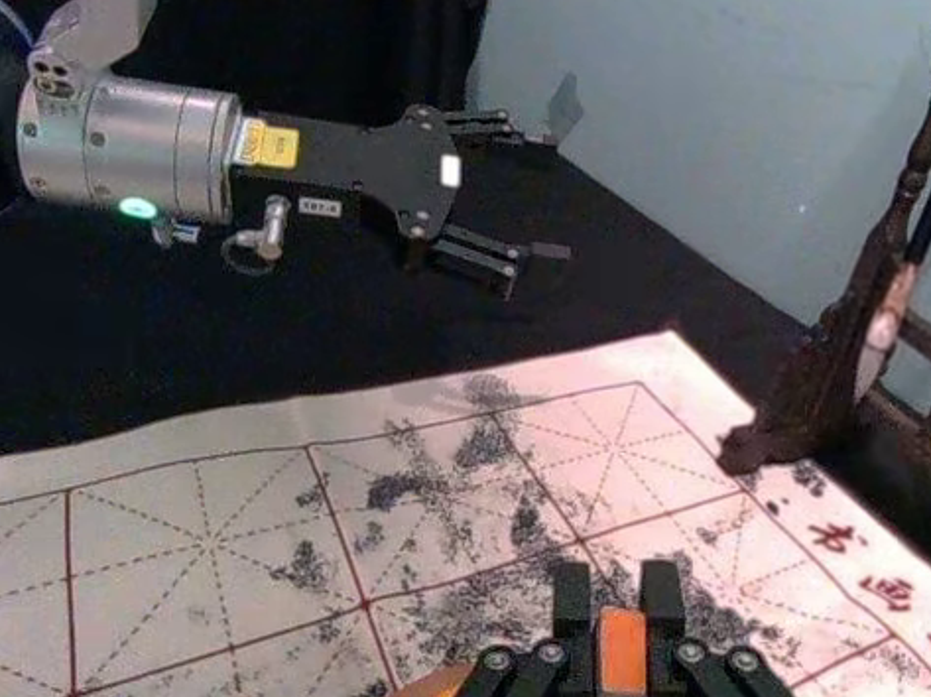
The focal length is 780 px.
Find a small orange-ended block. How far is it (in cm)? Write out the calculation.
Pixel: (624, 631)
Edge pixels: (622, 609), (622, 696)
Apparent span = 696 - 609 = 87 px
Real span ~ 1.5 cm
Depth = focal length * real span / apparent span = 780 * 1.5 / 87 = 13.4 cm
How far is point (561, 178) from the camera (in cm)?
74.2
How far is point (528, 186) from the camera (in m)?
0.716
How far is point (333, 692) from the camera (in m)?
0.271
